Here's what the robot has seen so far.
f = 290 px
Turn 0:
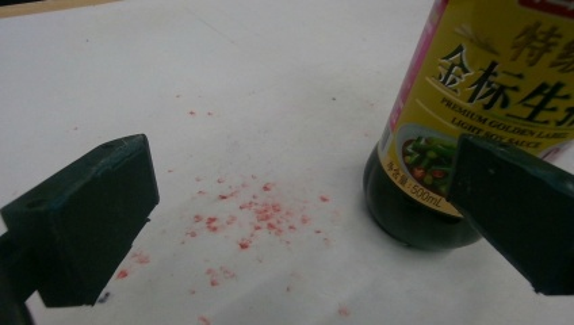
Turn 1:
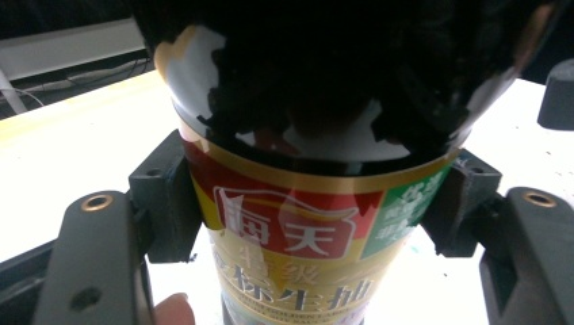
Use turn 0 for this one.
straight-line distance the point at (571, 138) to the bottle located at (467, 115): 0.04 m
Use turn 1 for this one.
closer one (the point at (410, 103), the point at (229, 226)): the point at (410, 103)
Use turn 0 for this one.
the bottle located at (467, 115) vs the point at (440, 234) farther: the point at (440, 234)
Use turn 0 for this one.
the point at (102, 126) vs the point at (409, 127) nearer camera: the point at (409, 127)
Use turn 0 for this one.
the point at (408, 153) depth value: 0.17 m
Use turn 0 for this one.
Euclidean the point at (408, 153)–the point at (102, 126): 0.22 m
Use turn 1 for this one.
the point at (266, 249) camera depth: 0.07 m
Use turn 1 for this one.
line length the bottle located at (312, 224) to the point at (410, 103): 0.03 m
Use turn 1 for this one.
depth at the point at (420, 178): 0.06 m
